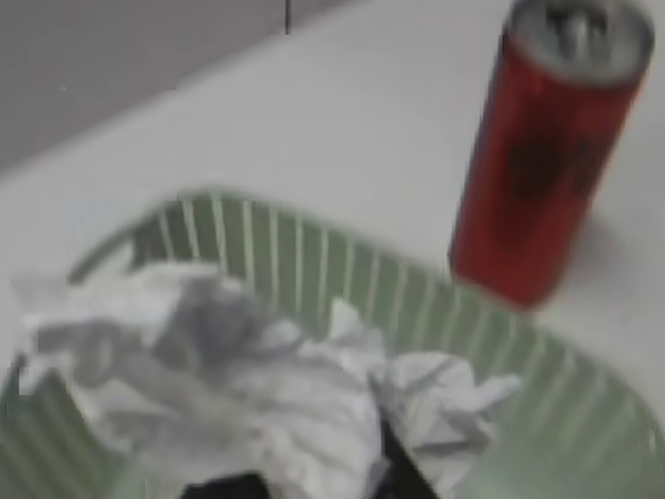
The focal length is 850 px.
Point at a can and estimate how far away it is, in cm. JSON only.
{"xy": [577, 37], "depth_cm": 31.4}
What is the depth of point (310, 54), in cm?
52.2
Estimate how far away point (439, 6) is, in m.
0.553
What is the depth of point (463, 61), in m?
0.523
